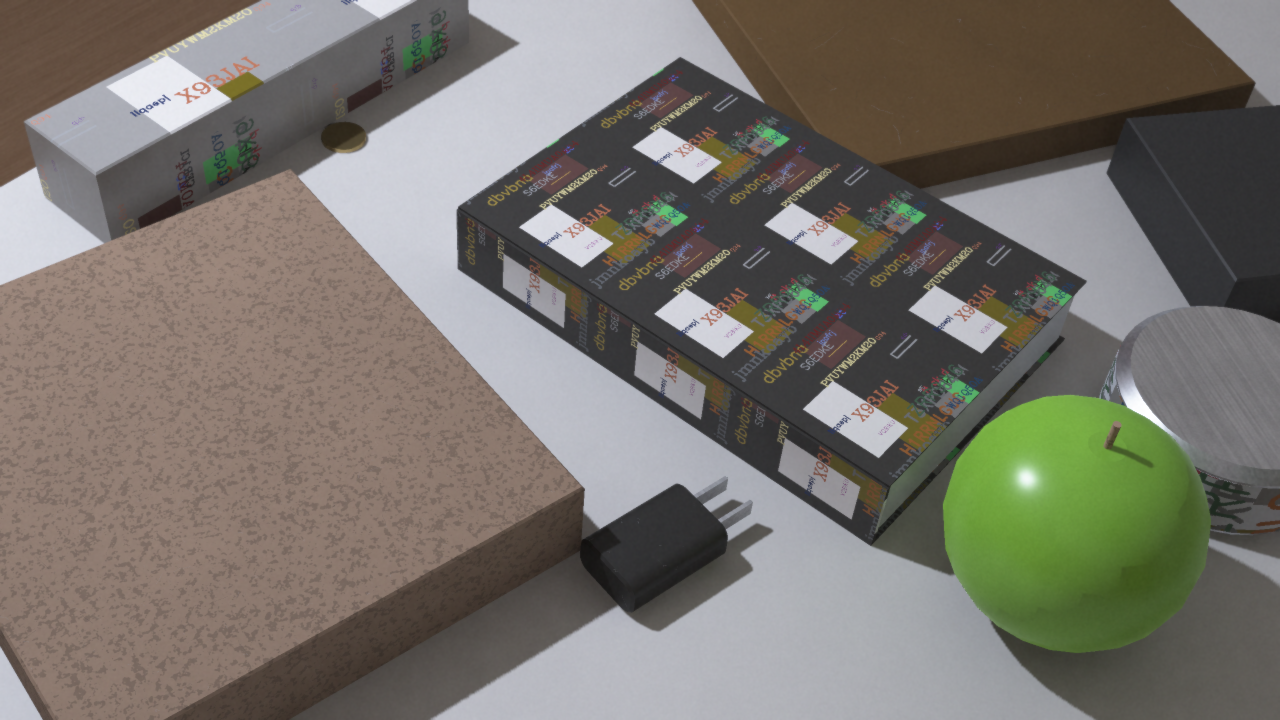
**Question:** What's the camera's distance to the book at pixel <770, 289>? Answer in a sentence.
**Answer:** The book at pixel <770, 289> sits 22.4 inches from the camera.

**Question:** Tell me the depth offset from the coin at pixel <343, 137> to the point at <117, 64>. Answer in a sentence.
**Answer:** The point at <117, 64> is more remote from the camera than the coin at pixel <343, 137> by 40.0 inches.

**Question:** What's the camera's distance to the charger at pixel <658, 544>? Answer in a sentence.
**Answer:** The range from the camera to the charger at pixel <658, 544> is 20.0 inches.

**Question:** I'd like the distance from the camera to the point at <687, 16>. Answer in a sentence.
**Answer:** From the viewpoint of this photo, the point at <687, 16> is 29.1 inches away.

